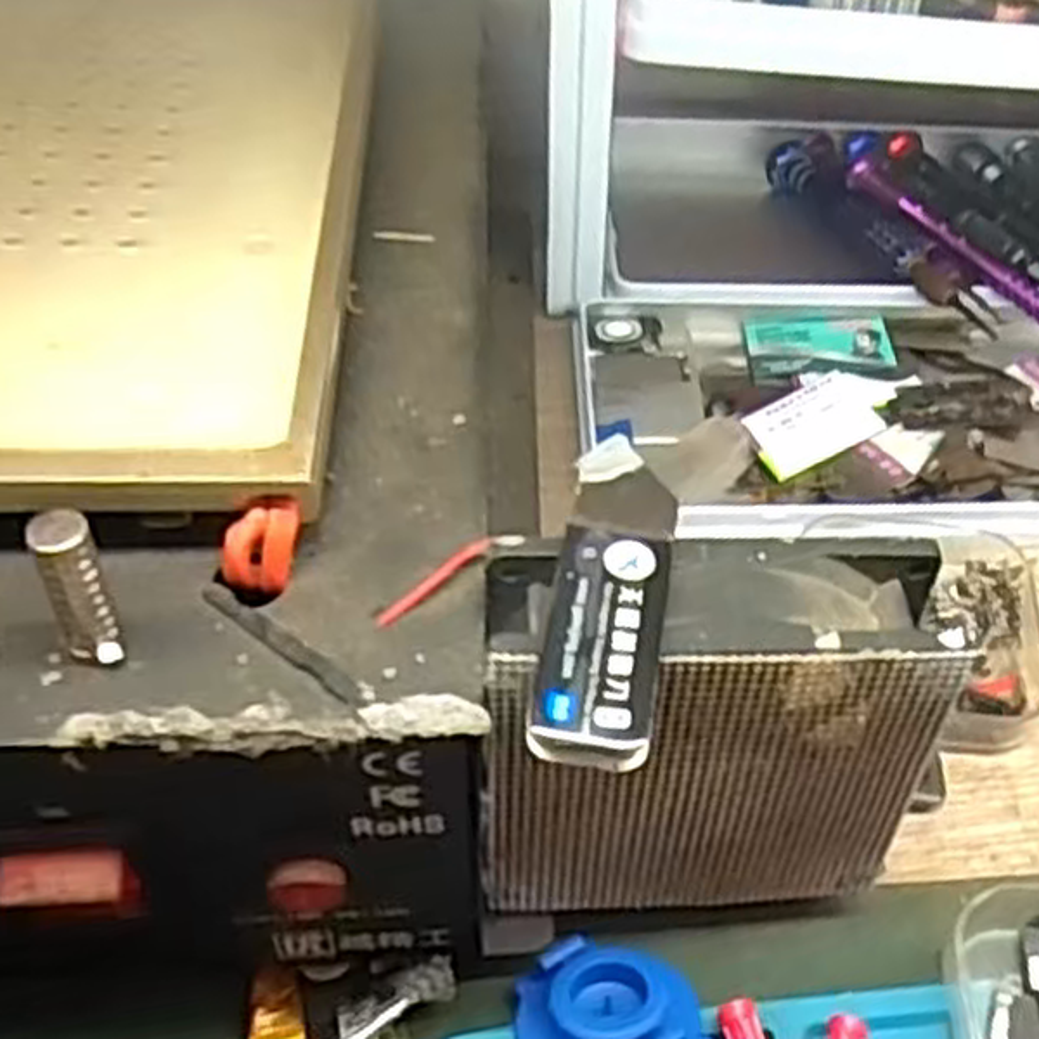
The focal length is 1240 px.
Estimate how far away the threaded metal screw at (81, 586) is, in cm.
17.8
